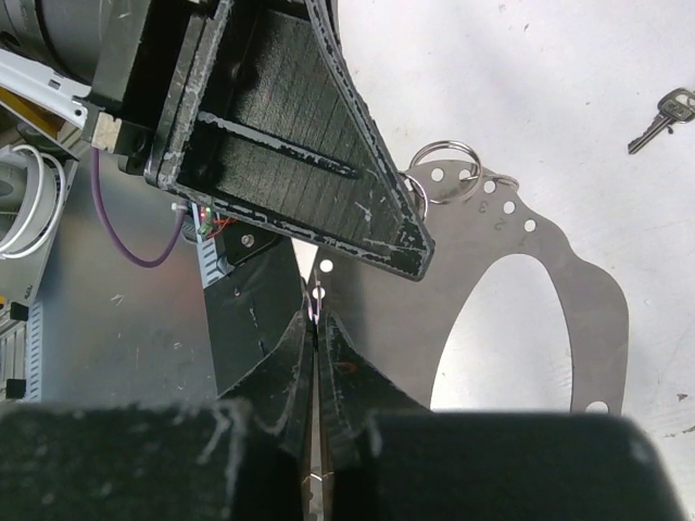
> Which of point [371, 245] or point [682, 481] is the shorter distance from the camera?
Point [371, 245]
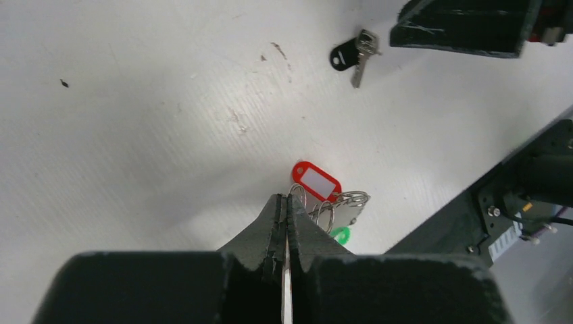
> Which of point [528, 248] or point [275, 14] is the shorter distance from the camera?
Point [275, 14]
